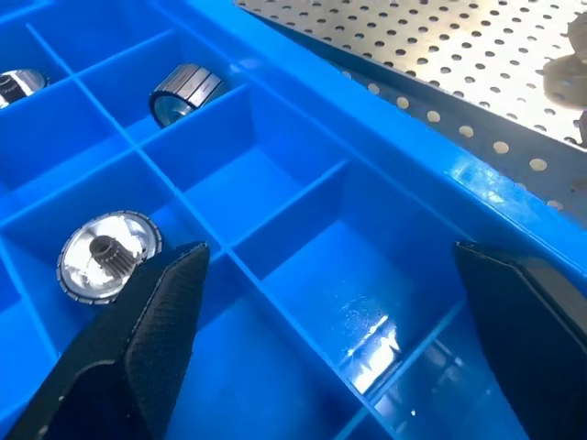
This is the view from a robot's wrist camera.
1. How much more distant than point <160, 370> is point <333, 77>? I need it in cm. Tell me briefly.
With point <160, 370> set to zero depth, point <333, 77> sits at 4.9 cm.
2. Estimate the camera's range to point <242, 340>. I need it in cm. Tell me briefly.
Point <242, 340> has a depth from the camera of 12.9 cm.
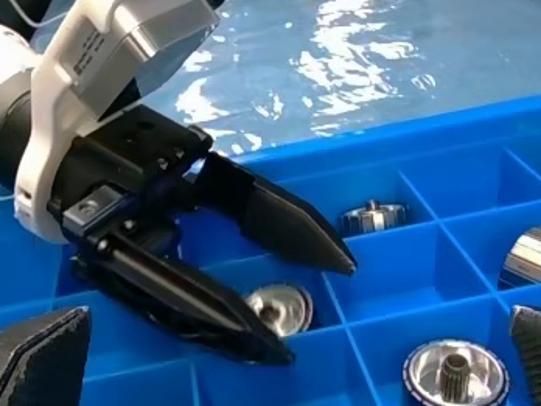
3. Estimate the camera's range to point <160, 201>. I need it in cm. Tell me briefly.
Point <160, 201> has a depth from the camera of 22.3 cm.
